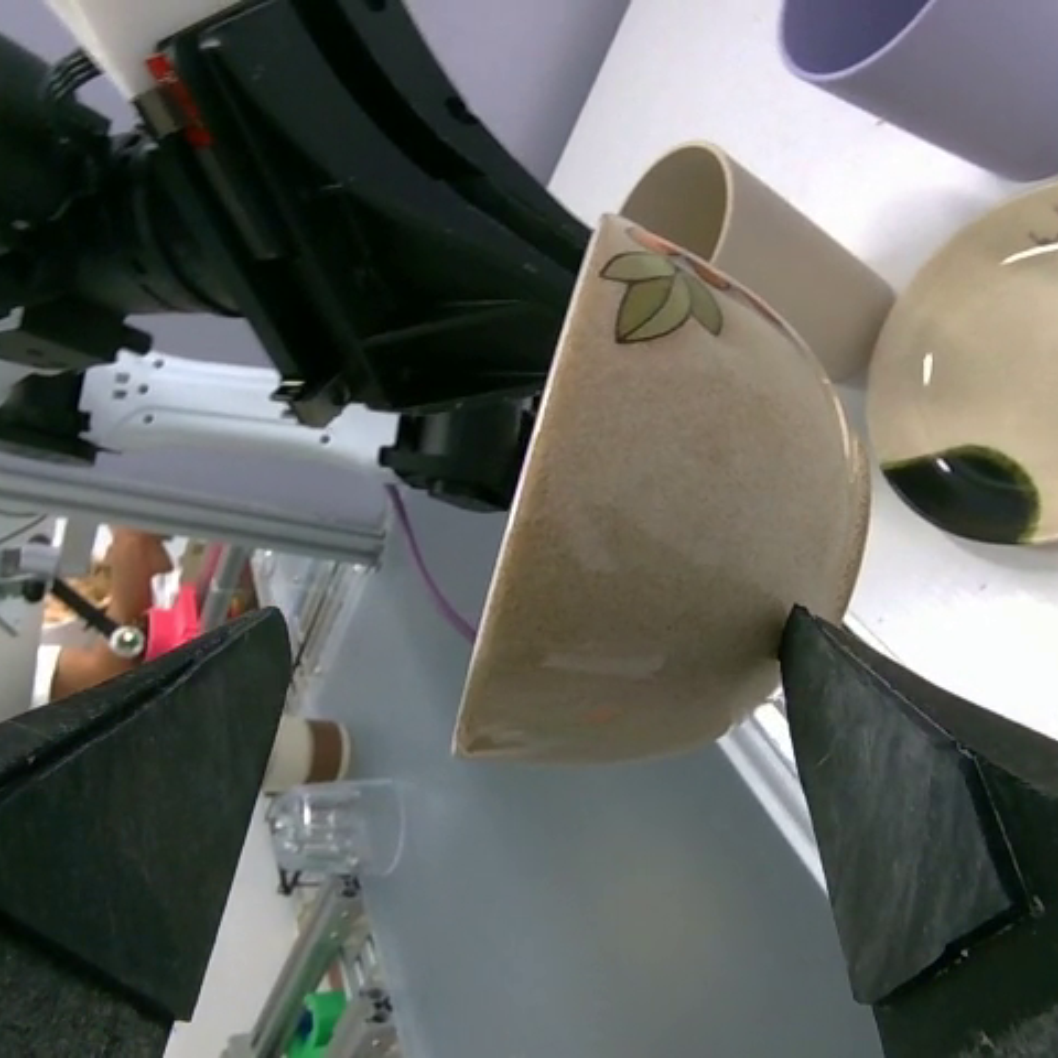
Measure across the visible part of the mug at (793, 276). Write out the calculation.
Real size ≈ 13.7 cm
Edges: (652, 167), (875, 340)
Apparent size = √((875 − 652)² + (340 − 167)²) = 282 px
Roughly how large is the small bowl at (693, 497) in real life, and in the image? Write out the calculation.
Real size ≈ 8.5 cm
Edges: (622, 760), (753, 295)
Apparent size = √((753 − 622)² + (760 − 295)²) = 483 px
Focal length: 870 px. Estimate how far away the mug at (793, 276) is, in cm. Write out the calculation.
Distance = focal length × real size ÷ apparent size = 870 × 13.7 ÷ 282 = 42.3 cm
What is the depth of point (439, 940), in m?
0.674
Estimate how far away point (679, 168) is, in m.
0.389
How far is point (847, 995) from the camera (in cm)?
38.1
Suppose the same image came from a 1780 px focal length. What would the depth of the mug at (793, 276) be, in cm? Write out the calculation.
Distance = focal length × real size ÷ apparent size = 1780 × 13.7 ÷ 282 = 86.5 cm
